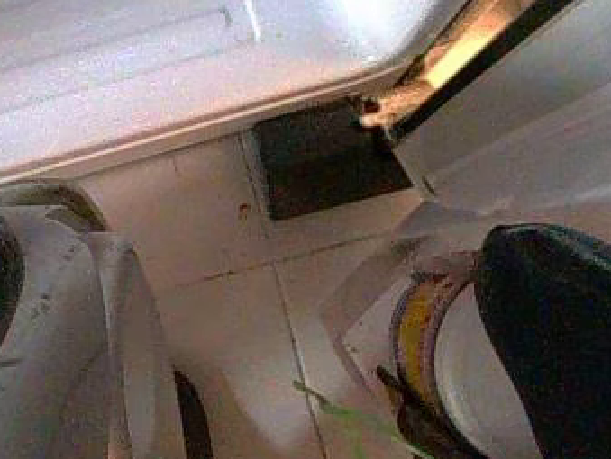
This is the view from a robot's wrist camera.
(1) Give me the depth of the jar at pixel (460, 364). Report lengths in cm.
Solution: ~28.2 cm.
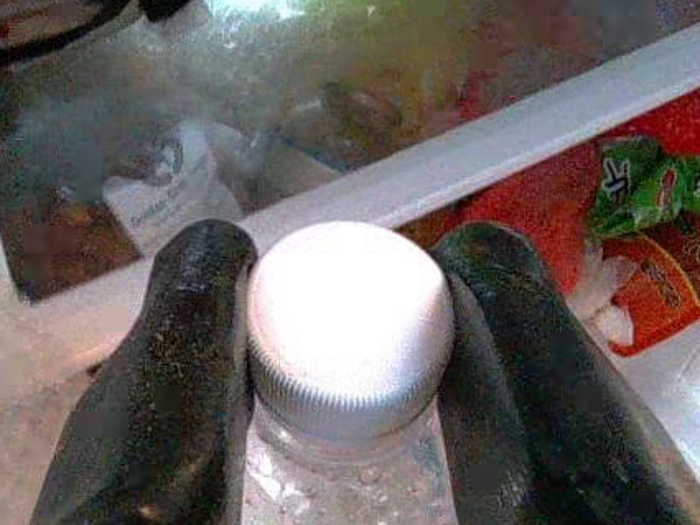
(2) Give me the depth of the white cap at pixel (348, 311). Report lengths in cm.
Solution: ~8.4 cm.
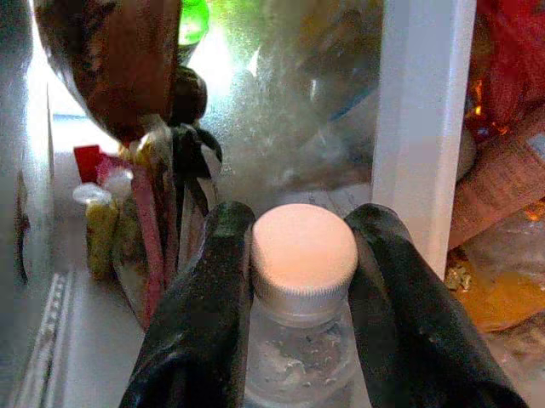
(3) Give me the depth of the pale round cap at pixel (304, 254). Report lengths in cm.
Solution: ~8.5 cm.
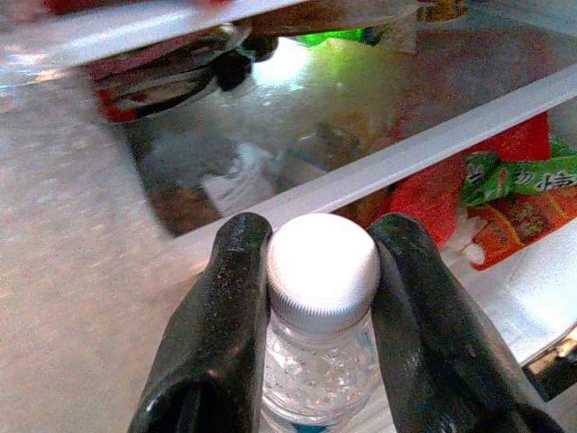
(4) Give me the depth of point (365, 192). Report lengths in cm.
Solution: ~30.4 cm.
